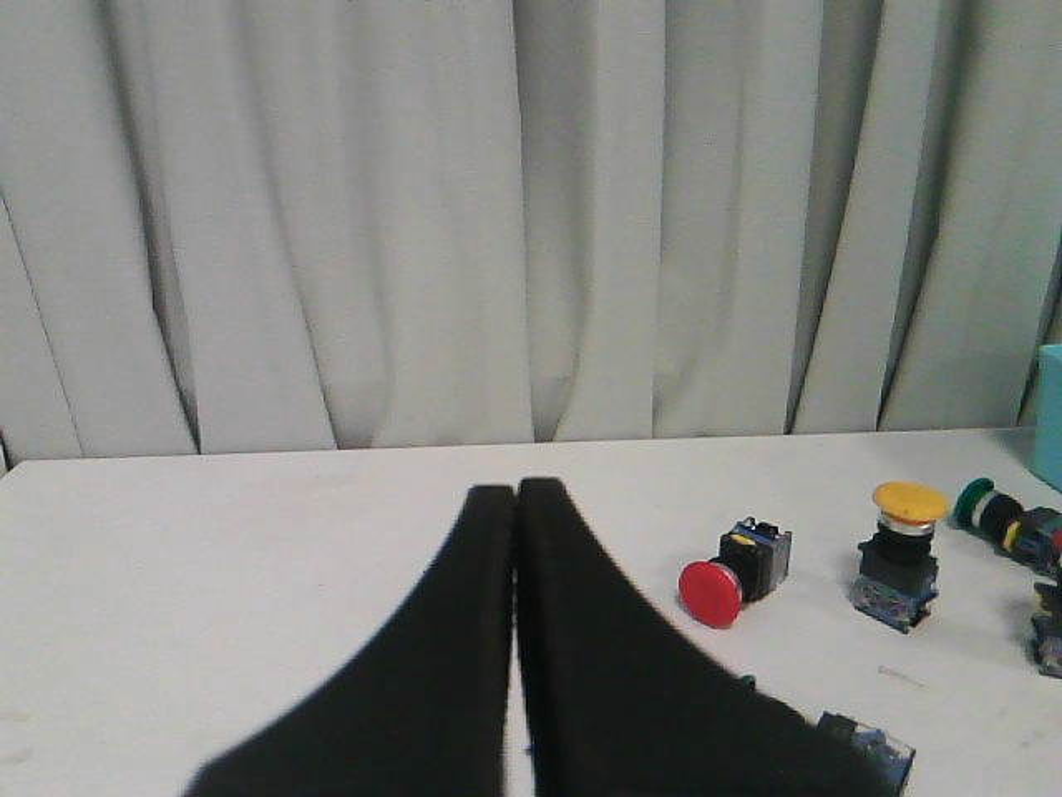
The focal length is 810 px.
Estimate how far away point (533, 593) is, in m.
0.10
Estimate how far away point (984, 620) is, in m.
0.48
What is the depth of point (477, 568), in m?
0.09
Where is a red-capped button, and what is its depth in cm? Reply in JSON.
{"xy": [709, 590], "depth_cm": 46.8}
